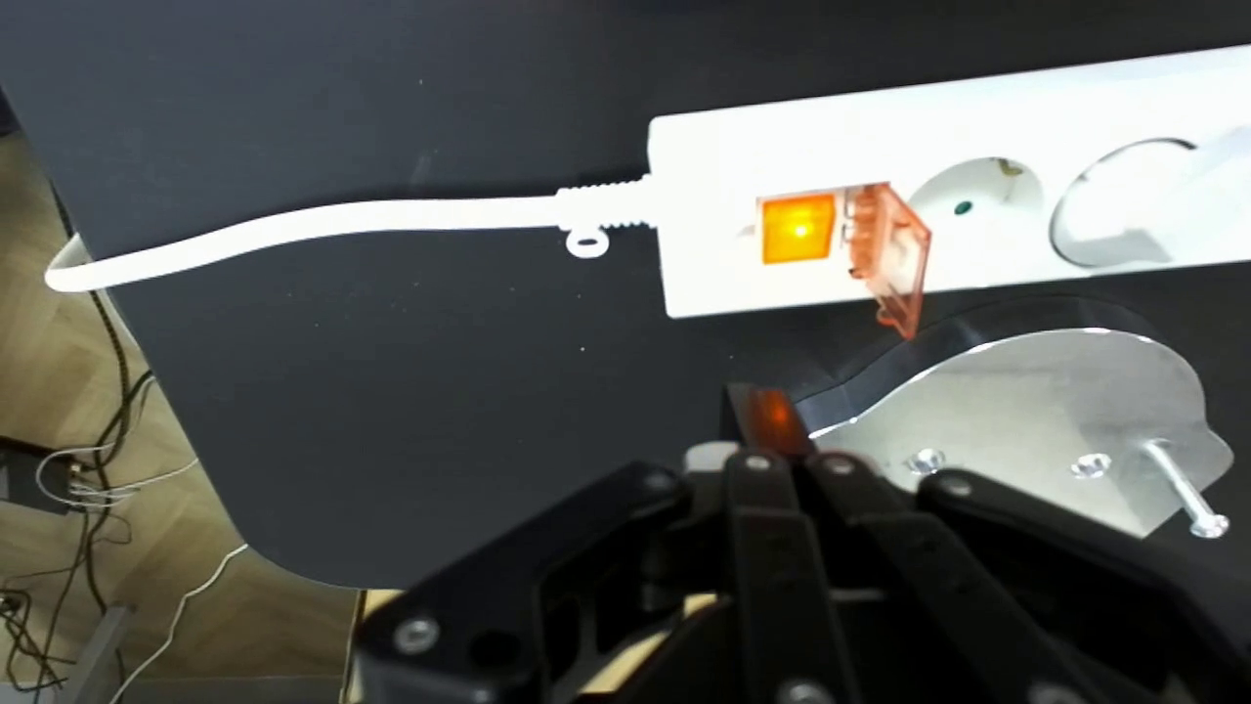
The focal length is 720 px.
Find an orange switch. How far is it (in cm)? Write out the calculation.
Position in the image: (798, 233)
Opposite edges: (761, 232), (833, 225)
Apparent span = √((833 − 761)² + (232 − 225)²) = 72 px
Physical span ≈ 2.0 cm
Depth = focal length × physical span ÷ apparent span = 720 × 2.0 ÷ 72 = 20.0 cm
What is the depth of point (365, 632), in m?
0.084
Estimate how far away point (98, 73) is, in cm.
20.6
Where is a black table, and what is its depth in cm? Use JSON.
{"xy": [421, 391], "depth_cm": 29.2}
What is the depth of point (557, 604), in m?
0.097
